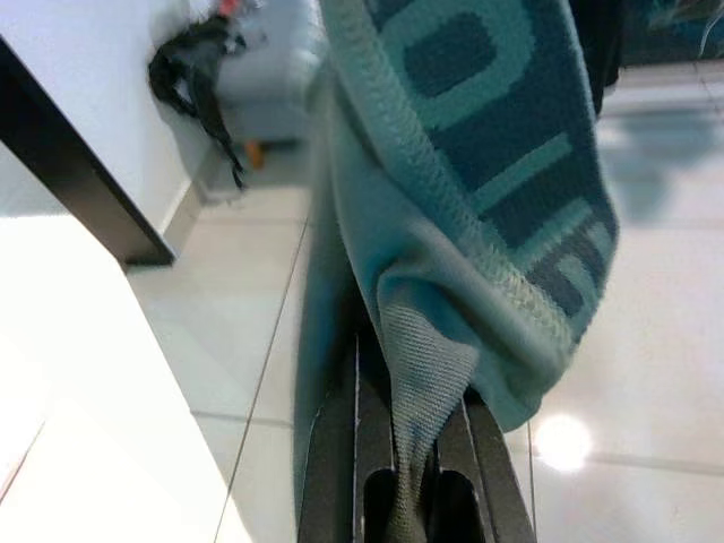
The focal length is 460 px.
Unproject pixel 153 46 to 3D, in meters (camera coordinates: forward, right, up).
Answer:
(1.064, -0.493, 0.520)

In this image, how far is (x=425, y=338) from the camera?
76 mm

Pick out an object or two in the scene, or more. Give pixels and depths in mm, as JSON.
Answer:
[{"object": "garment", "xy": [475, 192], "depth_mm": 85}]

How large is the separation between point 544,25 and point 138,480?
1001 mm

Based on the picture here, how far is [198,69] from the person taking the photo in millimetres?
1010

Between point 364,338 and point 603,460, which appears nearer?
point 364,338

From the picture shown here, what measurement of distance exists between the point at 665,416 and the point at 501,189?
0.960m

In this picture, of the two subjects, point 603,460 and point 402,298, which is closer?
point 402,298

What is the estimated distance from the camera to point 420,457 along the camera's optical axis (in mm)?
69

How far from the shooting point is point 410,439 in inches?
2.76

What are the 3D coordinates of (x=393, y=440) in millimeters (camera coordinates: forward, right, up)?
(70, 4, -26)

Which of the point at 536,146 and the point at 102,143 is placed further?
the point at 102,143

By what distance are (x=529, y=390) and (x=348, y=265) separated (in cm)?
4.8

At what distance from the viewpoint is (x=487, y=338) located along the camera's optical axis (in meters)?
0.087

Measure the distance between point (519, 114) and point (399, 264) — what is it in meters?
0.035

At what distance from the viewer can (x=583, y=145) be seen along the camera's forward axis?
8.8 centimetres

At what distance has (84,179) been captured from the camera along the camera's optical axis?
3.062 ft

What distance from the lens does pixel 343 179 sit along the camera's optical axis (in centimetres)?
8.3
